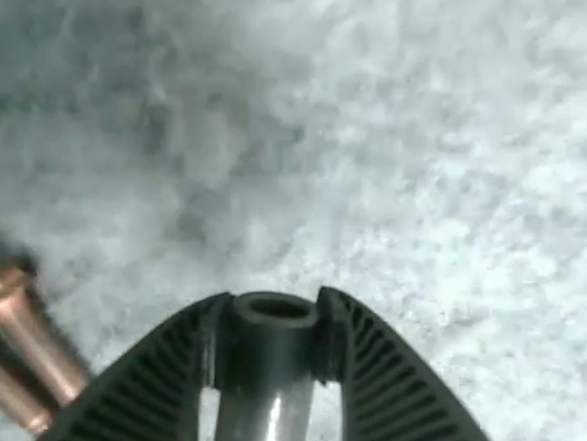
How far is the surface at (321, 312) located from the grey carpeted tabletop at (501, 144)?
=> approx. 71 millimeters
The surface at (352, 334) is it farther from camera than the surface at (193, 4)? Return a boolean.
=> false
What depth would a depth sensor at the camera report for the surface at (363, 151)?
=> approx. 158 millimeters
